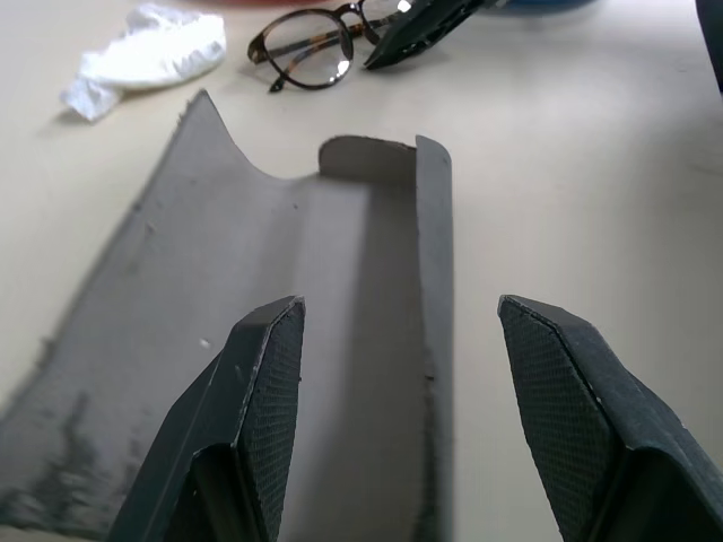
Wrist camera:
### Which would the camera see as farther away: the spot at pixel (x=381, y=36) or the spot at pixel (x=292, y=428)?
spot at pixel (x=381, y=36)

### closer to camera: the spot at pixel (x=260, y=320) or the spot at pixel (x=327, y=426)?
spot at pixel (x=260, y=320)

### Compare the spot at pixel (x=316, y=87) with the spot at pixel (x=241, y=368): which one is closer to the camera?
spot at pixel (x=241, y=368)

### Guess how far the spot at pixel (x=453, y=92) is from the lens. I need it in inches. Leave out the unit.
9.9

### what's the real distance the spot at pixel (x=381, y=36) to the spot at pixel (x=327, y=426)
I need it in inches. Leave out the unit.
9.4

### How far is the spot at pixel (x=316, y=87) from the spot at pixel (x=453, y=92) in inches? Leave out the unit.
3.0

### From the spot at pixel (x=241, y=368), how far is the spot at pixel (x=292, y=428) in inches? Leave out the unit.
1.0

